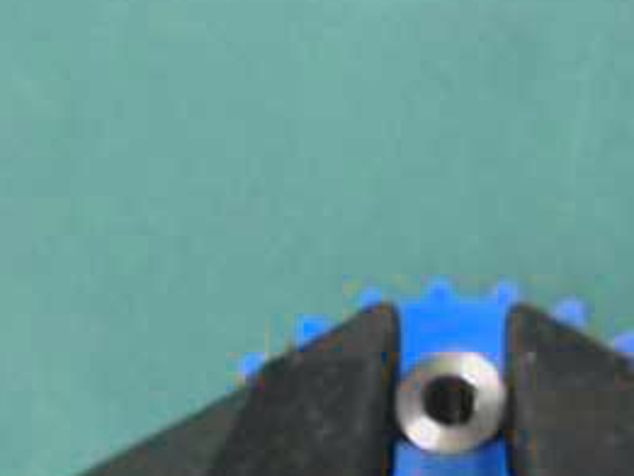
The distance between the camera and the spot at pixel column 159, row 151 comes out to 276 millimeters.
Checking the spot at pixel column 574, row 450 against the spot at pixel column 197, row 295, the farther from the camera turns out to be the spot at pixel column 197, row 295.
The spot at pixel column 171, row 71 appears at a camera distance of 285 millimeters.
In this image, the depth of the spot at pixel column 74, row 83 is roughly 286 millimeters.
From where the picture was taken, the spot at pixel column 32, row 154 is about 279 millimeters away.
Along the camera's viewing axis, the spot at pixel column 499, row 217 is 263 millimeters out.
